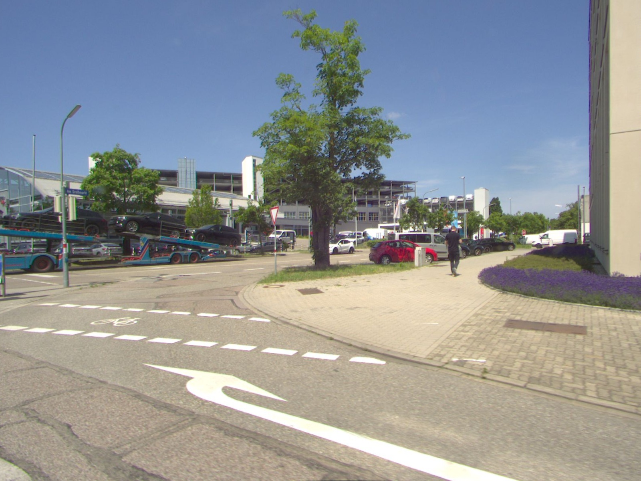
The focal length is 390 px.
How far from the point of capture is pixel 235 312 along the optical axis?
30.9 feet

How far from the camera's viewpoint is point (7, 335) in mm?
7059

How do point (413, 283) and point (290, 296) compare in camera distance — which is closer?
point (290, 296)

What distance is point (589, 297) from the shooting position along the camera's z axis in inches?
311

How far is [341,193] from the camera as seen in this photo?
665 inches

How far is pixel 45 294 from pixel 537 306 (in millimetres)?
13844

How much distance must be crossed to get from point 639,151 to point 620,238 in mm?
2306

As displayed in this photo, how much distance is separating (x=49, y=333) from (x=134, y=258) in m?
19.9

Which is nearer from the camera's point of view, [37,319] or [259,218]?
[37,319]

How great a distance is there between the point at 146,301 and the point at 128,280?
6704mm

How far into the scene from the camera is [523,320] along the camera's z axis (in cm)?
704

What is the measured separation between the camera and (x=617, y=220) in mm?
10517

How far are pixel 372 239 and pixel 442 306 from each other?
2358 inches

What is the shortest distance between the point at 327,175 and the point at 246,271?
656 centimetres

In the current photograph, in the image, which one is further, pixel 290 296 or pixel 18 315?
pixel 290 296

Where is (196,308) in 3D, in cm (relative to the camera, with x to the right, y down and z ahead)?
(-304, 161, 990)

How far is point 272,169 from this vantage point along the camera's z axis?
51.4ft

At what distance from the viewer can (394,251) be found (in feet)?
73.5

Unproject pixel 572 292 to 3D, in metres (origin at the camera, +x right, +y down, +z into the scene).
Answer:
(5.50, 1.08, 8.24)

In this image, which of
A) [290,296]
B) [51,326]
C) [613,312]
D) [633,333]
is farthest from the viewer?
[290,296]

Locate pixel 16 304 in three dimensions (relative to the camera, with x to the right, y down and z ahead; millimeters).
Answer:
(-7843, 1601, 10643)

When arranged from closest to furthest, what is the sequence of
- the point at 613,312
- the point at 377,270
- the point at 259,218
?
1. the point at 613,312
2. the point at 377,270
3. the point at 259,218

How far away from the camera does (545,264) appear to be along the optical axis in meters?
14.5
